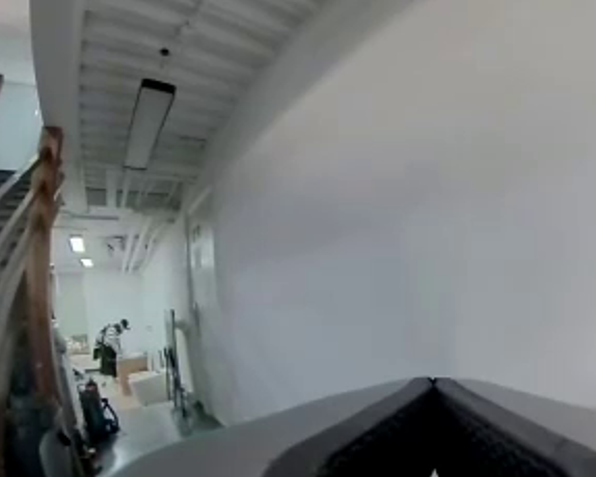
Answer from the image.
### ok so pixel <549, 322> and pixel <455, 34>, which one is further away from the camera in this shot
pixel <455, 34>

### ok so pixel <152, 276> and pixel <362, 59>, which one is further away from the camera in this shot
pixel <152, 276>

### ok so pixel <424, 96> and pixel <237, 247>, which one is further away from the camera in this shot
pixel <237, 247>

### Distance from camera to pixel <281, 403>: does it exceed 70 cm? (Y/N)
Y

